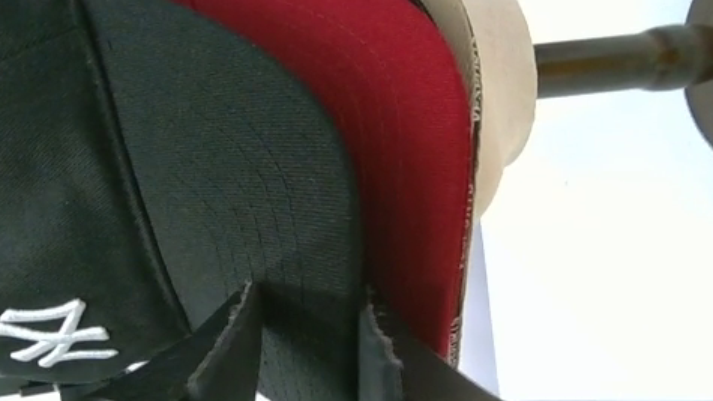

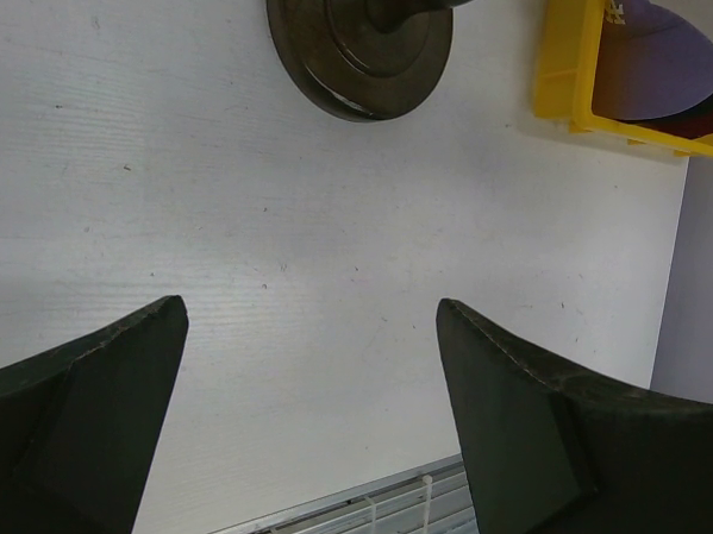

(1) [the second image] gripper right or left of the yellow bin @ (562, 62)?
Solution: Left
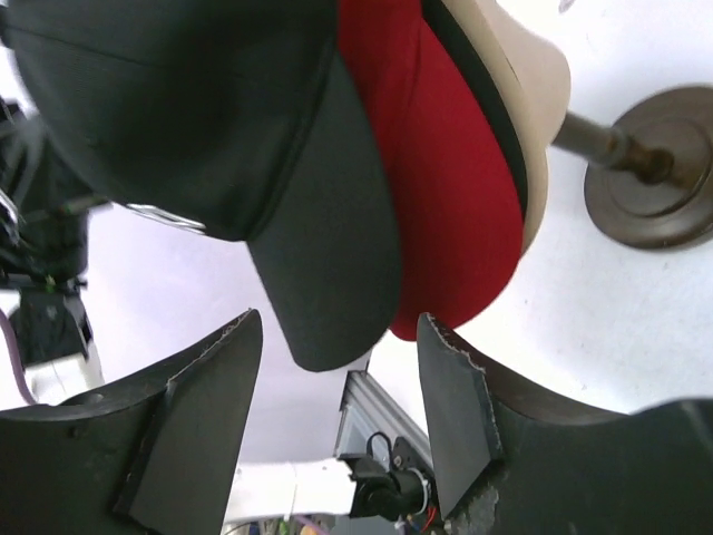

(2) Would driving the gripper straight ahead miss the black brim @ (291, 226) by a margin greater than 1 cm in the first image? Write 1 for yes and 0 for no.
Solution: 1
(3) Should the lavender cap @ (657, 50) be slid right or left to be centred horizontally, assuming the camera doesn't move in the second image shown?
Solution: Left
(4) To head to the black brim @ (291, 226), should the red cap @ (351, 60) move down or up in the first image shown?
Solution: Down
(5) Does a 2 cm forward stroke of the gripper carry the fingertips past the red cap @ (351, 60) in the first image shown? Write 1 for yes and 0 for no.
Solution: 0
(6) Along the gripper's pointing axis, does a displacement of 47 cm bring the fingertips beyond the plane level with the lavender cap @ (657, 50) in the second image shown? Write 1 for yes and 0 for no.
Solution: 1
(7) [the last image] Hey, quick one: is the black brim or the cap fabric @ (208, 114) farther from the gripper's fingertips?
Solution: The cap fabric
